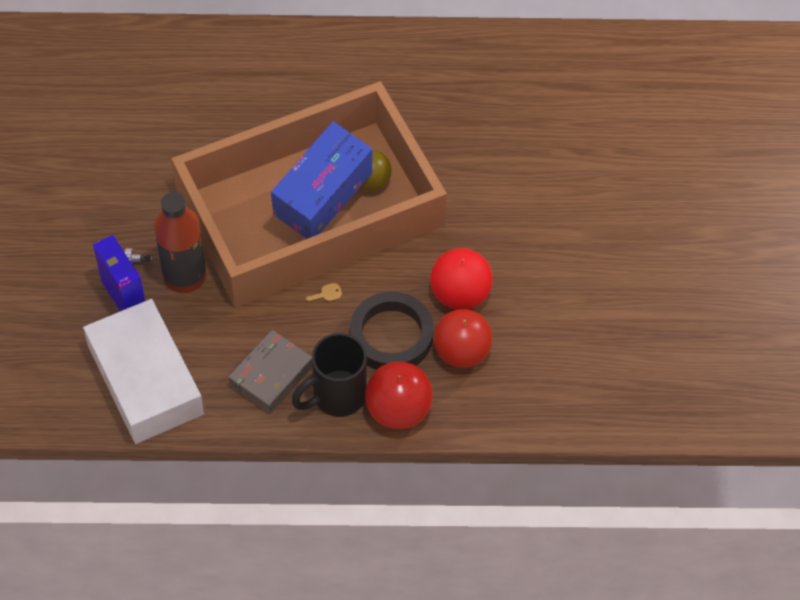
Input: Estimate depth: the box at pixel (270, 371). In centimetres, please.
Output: 229 cm.
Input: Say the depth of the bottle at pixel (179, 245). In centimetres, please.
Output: Roughly 228 cm.
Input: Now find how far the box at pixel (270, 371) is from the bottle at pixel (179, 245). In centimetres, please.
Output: About 19 cm, straight-line.
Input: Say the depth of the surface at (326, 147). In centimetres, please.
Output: 234 cm from the camera.
